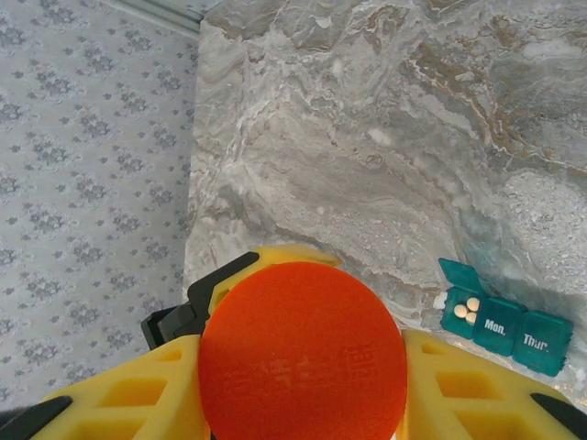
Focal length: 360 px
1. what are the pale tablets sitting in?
the open compartment of the pill organizer
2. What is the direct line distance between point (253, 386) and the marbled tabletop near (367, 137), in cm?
approx. 35.1 centimetres
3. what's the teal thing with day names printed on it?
a pill organizer
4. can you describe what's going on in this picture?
a gripper with yellow fingers is holding a round orange object with raised characters on it, over a grey and brown marbled surface. a teal pill organizer sits on the surface with one lid open and some pale tablets inside. off to the left there's a light area with a grey floral pattern.
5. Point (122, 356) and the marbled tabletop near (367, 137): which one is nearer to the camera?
the marbled tabletop near (367, 137)
